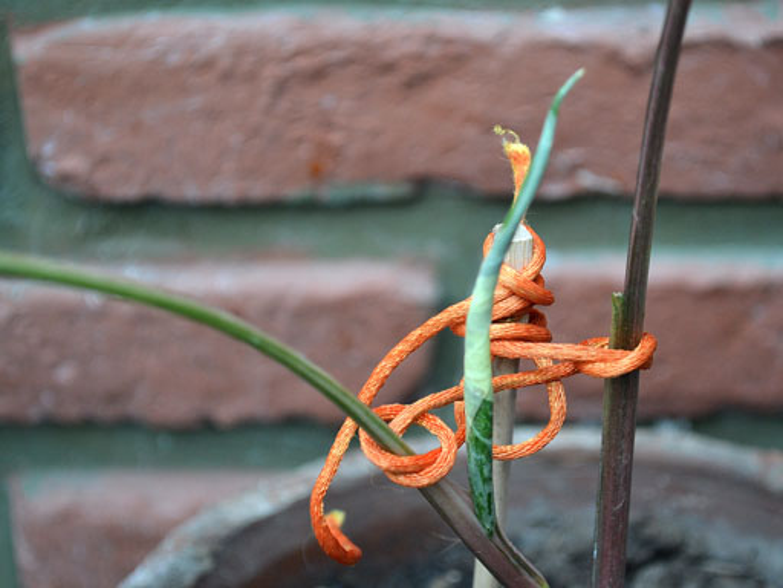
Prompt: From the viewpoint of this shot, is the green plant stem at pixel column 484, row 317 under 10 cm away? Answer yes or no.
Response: no

